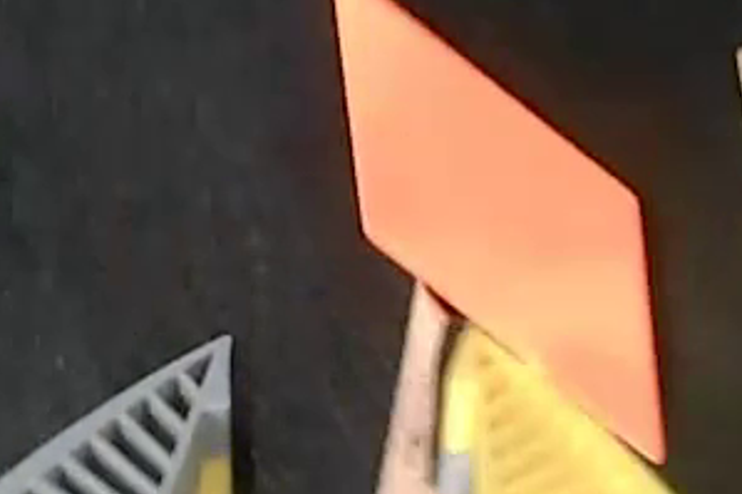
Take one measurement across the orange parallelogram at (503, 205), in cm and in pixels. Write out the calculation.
Actual size ≈ 2.5 cm
Endpoints: (434, 292), (560, 135)
Size in pixels = √((560 - 434)² + (292 - 135)²) = 201 px
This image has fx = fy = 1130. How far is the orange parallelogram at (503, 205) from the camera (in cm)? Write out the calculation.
Distance = focal length · actual size / size in pixels = 1130 · 2.5 / 201 = 14.1 cm
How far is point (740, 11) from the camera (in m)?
0.14
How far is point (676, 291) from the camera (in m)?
0.15
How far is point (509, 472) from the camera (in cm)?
10.7
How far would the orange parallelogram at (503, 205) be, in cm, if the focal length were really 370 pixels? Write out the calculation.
Distance = focal length · actual size / size in pixels = 370 · 2.5 / 201 = 4.6 cm
